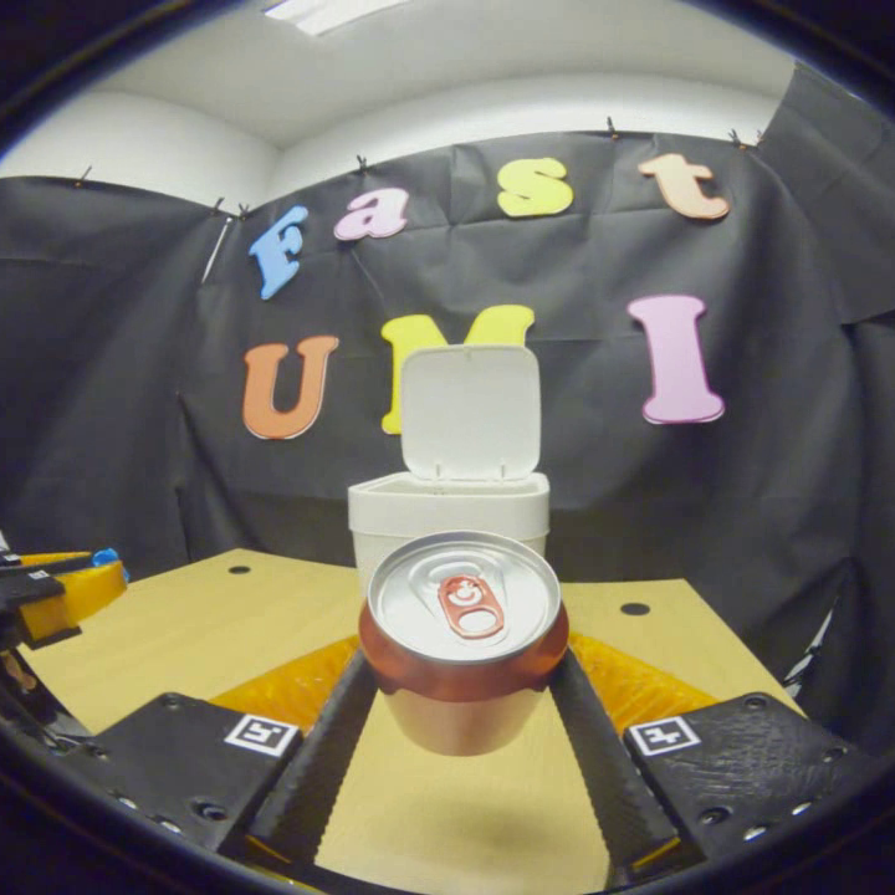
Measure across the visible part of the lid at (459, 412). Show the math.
Actual span ≈ 18.5 cm
Edge pixels: (400, 412), (540, 412)
Span in the image = 540 - 400 = 140 px
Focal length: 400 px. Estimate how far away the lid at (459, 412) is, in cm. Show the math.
Distance = focal length × actual span / span in the image = 400 × 18.5 / 140 = 52.9 cm
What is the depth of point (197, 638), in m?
0.45
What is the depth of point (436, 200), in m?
0.85
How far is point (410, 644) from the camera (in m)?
0.09
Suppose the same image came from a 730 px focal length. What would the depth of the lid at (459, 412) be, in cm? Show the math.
Distance = focal length × actual span / span in the image = 730 × 18.5 / 140 = 96.5 cm
